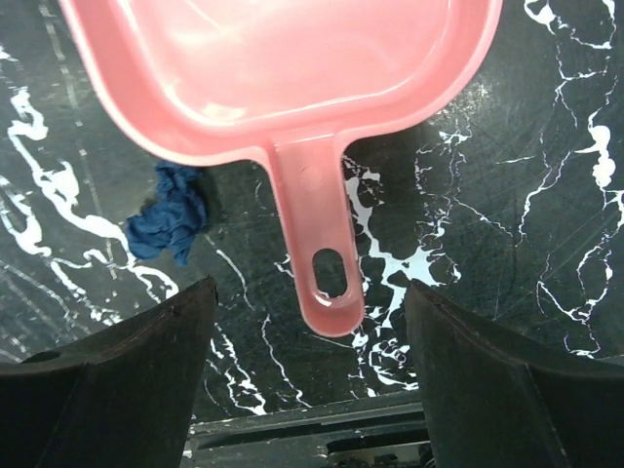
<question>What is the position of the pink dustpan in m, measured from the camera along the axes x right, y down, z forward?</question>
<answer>-0.016, -0.063, 0.157</answer>
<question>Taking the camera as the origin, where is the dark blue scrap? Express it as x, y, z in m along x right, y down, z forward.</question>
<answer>-0.066, -0.007, 0.178</answer>
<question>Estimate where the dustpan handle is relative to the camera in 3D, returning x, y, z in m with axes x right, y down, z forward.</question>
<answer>-0.003, -0.026, 0.142</answer>
